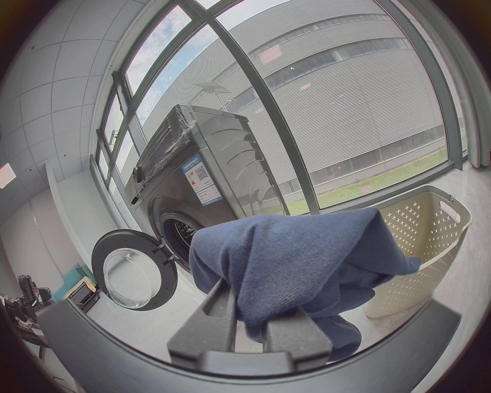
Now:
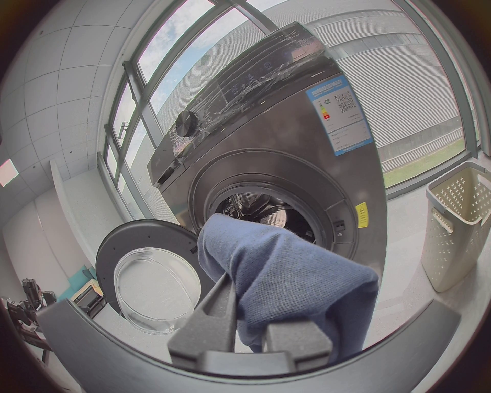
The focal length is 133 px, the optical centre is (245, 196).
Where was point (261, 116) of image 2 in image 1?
[166, 179]
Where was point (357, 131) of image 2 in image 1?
[211, 192]
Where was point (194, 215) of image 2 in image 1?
[153, 229]
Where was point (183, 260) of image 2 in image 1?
[149, 258]
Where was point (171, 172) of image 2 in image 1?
[137, 199]
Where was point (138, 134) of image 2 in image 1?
[126, 143]
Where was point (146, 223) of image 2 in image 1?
[124, 231]
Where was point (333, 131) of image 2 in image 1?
[198, 192]
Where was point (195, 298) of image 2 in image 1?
[157, 285]
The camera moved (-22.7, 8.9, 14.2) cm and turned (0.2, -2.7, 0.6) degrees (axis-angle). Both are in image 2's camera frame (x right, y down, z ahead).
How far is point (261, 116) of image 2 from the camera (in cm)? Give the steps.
Match in image 1: (166, 179)
Lens distortion: too large to triangulate
Estimated depth ~ 19.8 cm
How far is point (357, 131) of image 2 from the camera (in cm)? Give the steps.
Match in image 1: (211, 192)
Lens distortion: too large to triangulate
Estimated depth ~ 14.8 cm
